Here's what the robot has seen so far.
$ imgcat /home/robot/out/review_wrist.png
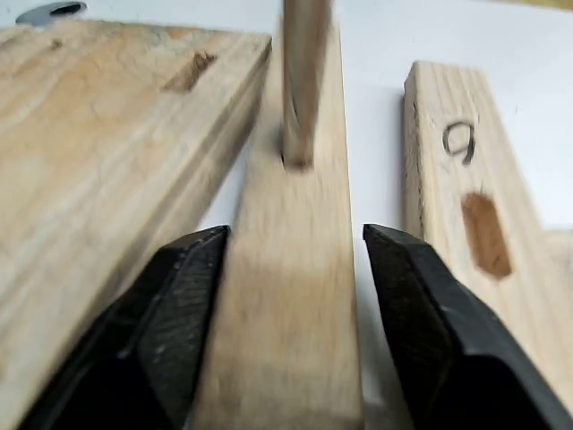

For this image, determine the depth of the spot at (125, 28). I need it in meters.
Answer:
0.167 metres
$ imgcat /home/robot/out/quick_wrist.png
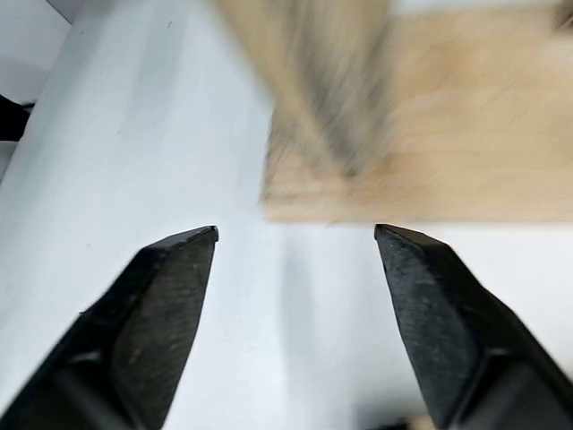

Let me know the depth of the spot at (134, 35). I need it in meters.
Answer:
0.267 metres
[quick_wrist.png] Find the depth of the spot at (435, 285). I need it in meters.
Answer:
0.061 metres
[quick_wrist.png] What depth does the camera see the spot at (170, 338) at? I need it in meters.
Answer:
0.067 metres
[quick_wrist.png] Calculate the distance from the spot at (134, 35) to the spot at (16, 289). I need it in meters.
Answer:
0.248 metres
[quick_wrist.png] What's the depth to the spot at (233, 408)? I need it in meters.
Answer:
0.137 metres
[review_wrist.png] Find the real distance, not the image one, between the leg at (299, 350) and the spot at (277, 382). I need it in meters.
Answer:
0.009 metres
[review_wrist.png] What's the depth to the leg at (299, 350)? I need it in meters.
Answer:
0.069 metres
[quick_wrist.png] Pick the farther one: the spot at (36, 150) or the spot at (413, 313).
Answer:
the spot at (36, 150)
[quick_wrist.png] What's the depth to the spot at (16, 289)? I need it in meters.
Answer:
0.184 metres
